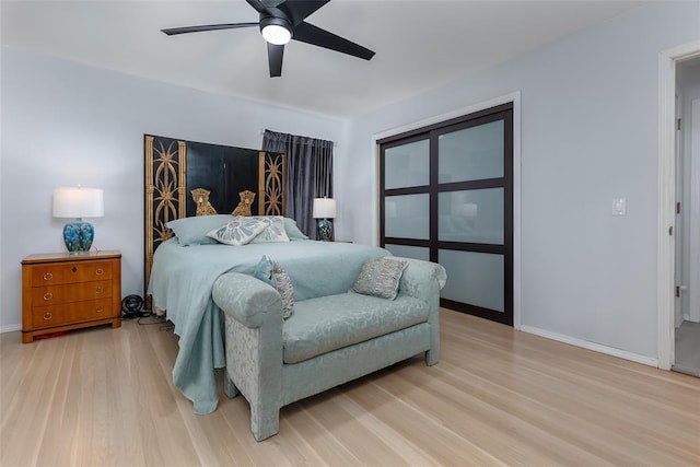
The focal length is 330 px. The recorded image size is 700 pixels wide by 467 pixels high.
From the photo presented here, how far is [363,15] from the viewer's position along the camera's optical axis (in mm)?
2369

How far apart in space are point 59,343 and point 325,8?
3.25 m

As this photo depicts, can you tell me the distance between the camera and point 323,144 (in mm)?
4711

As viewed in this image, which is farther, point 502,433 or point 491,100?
point 491,100

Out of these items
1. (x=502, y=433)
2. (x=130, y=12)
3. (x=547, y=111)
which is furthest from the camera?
(x=547, y=111)

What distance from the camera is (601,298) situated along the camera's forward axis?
8.14ft

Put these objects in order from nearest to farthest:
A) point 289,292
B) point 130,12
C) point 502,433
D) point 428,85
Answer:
point 502,433, point 289,292, point 130,12, point 428,85

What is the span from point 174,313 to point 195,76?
2460 mm

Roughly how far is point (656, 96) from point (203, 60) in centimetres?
356

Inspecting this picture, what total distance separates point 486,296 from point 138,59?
3.99 metres

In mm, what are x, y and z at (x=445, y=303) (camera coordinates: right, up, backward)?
(1072, -784, -3701)

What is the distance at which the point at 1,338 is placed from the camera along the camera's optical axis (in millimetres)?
2729

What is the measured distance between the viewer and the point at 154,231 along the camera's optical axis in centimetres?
348

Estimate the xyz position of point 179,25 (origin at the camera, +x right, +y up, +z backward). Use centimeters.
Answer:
(-127, 156, -248)

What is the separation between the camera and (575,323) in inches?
103

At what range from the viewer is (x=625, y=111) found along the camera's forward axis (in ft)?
7.68

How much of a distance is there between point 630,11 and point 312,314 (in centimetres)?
299

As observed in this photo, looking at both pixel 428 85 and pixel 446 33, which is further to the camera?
pixel 428 85

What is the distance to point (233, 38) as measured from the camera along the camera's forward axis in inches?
105

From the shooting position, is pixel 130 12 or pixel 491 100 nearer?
pixel 130 12

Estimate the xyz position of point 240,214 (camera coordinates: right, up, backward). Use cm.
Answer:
(-130, 22, -392)

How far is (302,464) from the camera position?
4.47 feet

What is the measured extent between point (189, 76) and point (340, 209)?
2.56m
